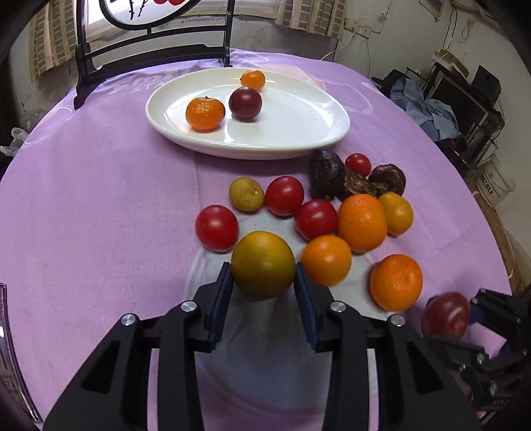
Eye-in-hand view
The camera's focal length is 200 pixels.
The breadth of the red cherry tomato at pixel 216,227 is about 0.03 metres.
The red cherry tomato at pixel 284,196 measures 0.03 metres across.
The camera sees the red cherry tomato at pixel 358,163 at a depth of 0.19 metres.
